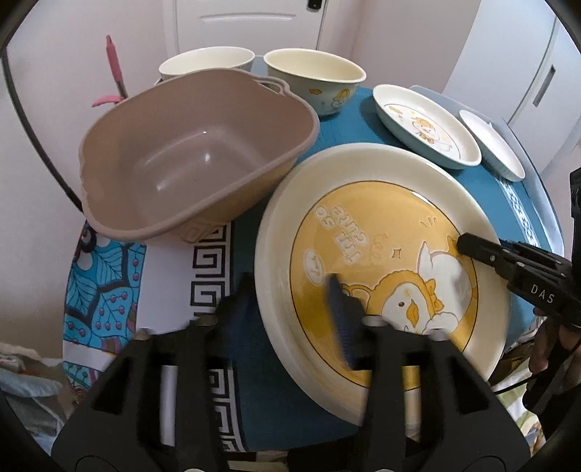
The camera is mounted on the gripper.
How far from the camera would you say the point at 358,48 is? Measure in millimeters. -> 814 mm
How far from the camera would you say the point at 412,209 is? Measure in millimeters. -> 166 mm
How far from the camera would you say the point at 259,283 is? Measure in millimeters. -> 97 mm
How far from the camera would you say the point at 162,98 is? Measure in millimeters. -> 147 mm
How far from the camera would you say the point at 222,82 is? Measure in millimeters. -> 163 mm
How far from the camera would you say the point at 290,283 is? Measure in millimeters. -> 122 mm
